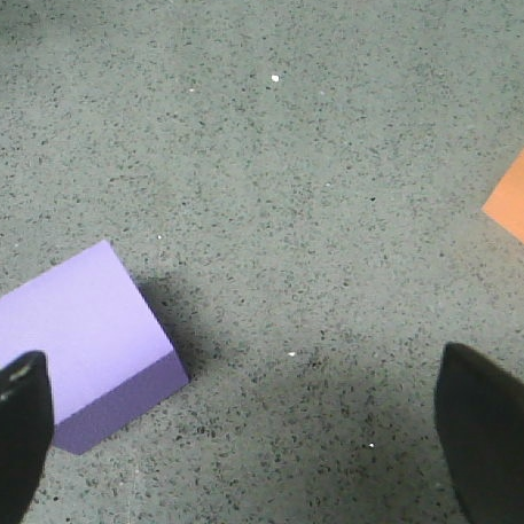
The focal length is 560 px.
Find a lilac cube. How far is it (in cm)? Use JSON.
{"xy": [83, 312], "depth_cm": 23.2}
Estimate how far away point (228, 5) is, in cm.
39.2
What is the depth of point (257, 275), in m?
0.30
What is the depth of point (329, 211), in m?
0.32
